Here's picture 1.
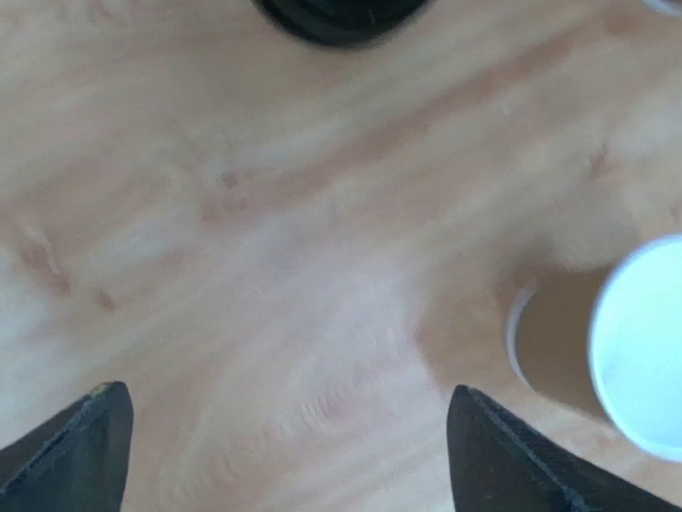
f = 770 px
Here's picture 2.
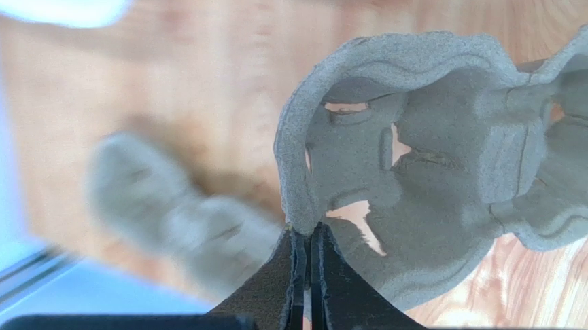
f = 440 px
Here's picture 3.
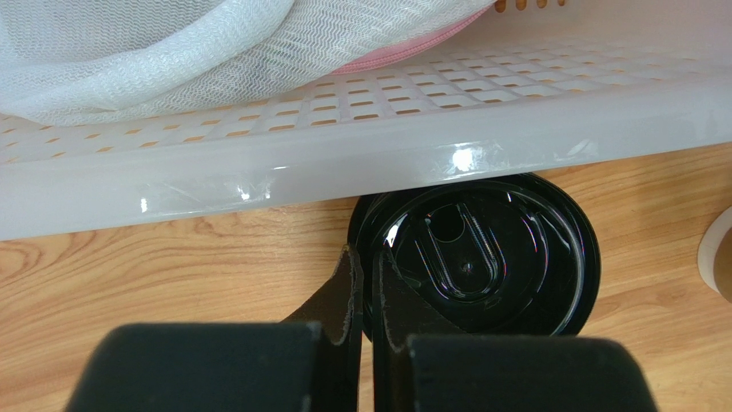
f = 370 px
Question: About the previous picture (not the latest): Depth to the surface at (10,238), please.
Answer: Its depth is about 56 cm.

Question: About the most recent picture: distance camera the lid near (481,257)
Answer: It's roughly 14 cm from the lens.

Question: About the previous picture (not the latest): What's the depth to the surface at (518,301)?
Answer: Estimated at 34 cm.

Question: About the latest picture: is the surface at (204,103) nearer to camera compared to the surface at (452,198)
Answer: yes

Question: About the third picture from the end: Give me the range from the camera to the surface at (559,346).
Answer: Its depth is about 33 cm.

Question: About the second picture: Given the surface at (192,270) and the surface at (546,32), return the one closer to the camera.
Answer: The surface at (546,32) is closer to the camera.

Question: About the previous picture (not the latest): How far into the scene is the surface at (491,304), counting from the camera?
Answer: 35 cm or so.

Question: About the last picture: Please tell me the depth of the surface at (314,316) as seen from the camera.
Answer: 8 cm, roughly.

